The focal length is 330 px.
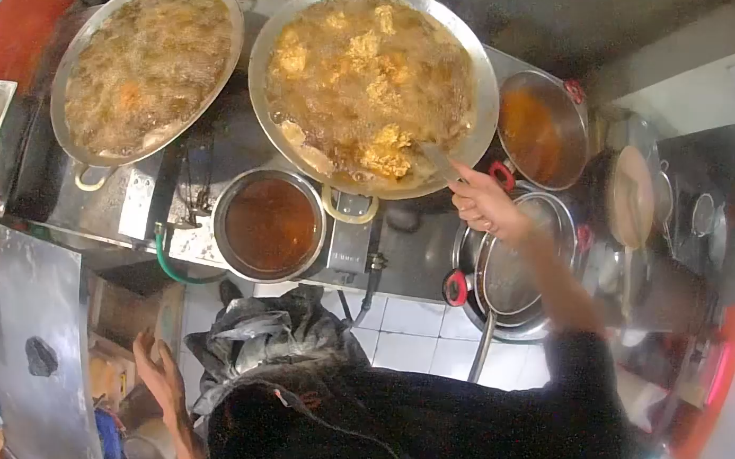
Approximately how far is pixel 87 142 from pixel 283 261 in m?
0.530

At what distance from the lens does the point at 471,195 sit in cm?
48.1

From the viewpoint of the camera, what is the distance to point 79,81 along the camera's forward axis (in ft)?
1.479

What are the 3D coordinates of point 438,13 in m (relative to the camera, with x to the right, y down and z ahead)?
(0.169, -0.488, 0.603)

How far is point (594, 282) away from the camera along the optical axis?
2.822ft

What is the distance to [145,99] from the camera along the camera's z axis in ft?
1.609

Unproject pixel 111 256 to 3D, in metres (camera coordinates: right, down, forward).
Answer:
(-0.906, 0.092, 0.886)

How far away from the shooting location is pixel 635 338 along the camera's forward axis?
110.9cm

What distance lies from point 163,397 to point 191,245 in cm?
41.8

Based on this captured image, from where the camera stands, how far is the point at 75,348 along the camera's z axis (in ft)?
1.586

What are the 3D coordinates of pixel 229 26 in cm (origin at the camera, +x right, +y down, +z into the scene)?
(-26.7, -41.1, 51.3)

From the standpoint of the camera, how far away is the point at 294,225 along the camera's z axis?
2.354 feet

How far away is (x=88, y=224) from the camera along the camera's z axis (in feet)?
2.296

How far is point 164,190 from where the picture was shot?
70.1 centimetres

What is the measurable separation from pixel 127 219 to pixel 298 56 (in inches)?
21.92

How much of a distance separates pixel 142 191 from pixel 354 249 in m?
0.541
